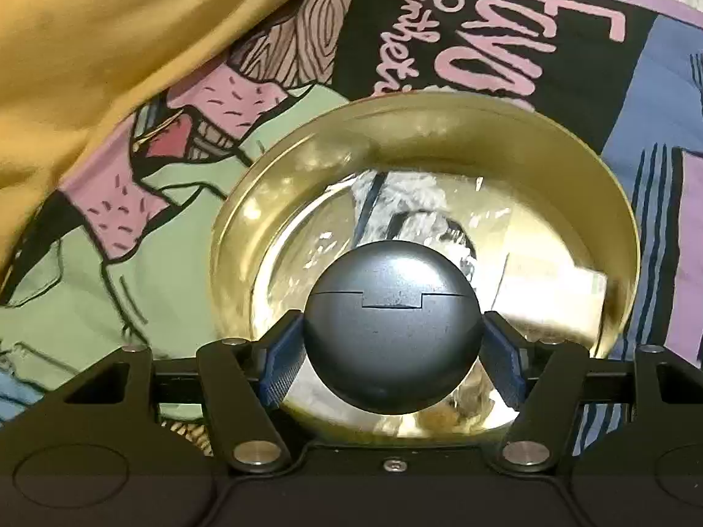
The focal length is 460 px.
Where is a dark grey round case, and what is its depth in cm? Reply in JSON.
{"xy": [391, 323], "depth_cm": 12.1}
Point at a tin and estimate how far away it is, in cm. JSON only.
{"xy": [581, 167], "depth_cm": 31.0}
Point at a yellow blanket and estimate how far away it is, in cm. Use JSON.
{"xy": [91, 26], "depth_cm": 39.2}
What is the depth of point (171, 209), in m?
0.39
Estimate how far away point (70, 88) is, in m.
0.40
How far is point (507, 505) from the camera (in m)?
0.04
